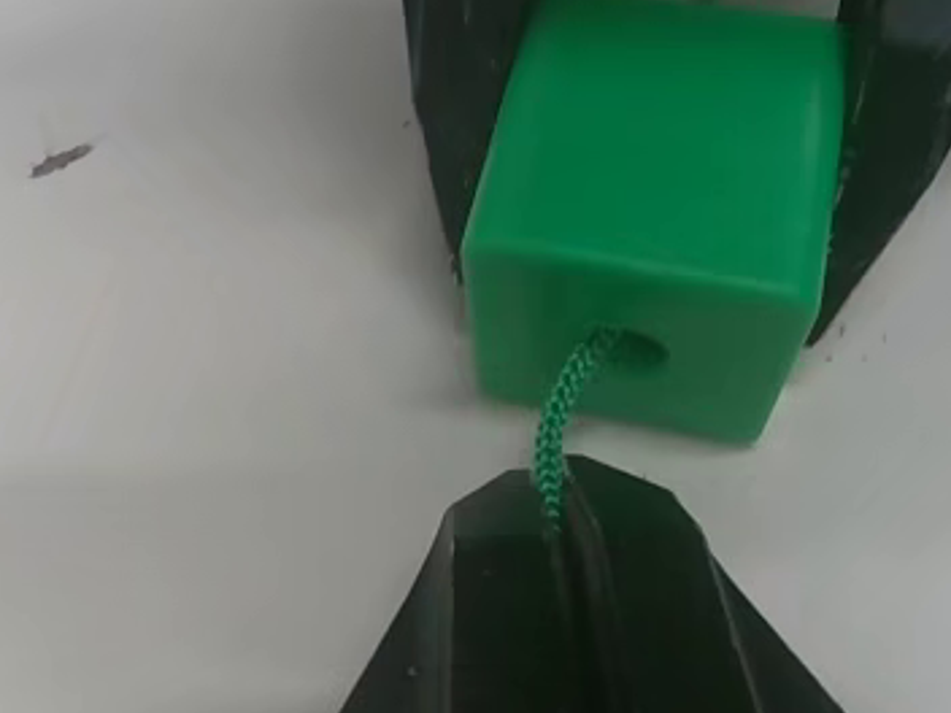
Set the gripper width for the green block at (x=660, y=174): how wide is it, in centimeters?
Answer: 3 centimeters.
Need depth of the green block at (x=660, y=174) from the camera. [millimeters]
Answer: 87 millimeters.
